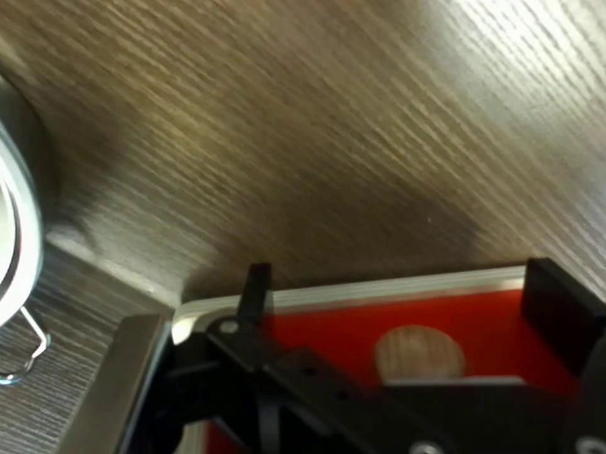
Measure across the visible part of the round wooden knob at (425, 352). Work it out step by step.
Real size ≈ 2.7 cm
Endpoints: (374, 357), (460, 349)
Size in pixels = √((460 - 374)² + (357 - 349)²) = 86 px
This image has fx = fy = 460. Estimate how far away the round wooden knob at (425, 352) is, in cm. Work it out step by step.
Distance = focal length × real size / size in pixels = 460 × 2.7 / 86 = 14.4 cm
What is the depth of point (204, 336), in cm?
11.3
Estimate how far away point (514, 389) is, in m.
0.094
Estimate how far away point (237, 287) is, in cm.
17.7
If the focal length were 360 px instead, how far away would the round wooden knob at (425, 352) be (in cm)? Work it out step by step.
Distance = focal length × real size / size in pixels = 360 × 2.7 / 86 = 11.3 cm
